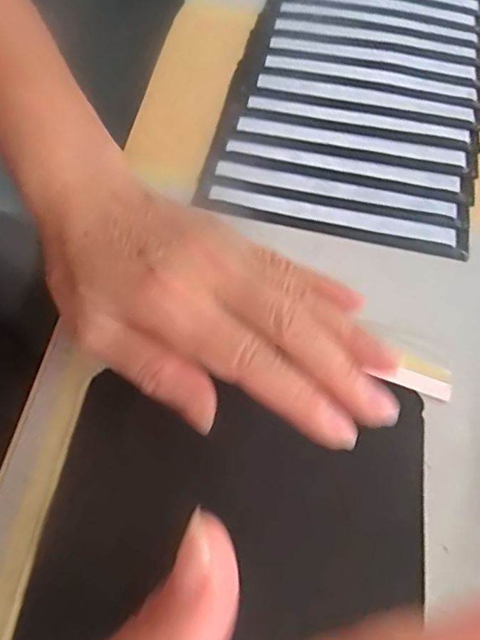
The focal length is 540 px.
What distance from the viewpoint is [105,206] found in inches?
9.04

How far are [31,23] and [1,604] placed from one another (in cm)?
28.5

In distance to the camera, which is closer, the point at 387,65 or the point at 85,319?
the point at 85,319

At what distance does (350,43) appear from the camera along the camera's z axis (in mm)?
390

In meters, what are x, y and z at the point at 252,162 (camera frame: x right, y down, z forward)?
(0.008, -0.105, 0.348)

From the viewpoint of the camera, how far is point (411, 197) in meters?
0.342

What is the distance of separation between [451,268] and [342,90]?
151 mm

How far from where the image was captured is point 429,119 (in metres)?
0.366

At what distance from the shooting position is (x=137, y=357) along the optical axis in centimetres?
21.8

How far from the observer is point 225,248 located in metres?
0.221

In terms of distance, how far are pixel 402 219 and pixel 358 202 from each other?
29mm

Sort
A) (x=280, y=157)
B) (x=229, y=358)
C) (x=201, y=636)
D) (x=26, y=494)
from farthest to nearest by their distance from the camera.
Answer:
1. (x=280, y=157)
2. (x=26, y=494)
3. (x=229, y=358)
4. (x=201, y=636)

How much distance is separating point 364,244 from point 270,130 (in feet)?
0.342

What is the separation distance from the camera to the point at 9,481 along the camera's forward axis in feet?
0.869

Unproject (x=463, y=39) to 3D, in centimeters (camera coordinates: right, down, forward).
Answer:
(17.2, -21.7, 40.1)

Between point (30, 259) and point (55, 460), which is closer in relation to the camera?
point (55, 460)

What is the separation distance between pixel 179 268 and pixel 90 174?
0.071 m

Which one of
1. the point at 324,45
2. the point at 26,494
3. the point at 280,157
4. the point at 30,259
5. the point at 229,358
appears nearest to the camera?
the point at 229,358

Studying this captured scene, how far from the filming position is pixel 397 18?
1.334 ft

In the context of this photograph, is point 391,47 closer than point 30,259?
Yes

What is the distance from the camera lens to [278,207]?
1.105 ft

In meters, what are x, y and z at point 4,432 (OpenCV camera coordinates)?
(-0.156, 0.073, 0.361)

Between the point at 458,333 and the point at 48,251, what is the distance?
8.60 inches
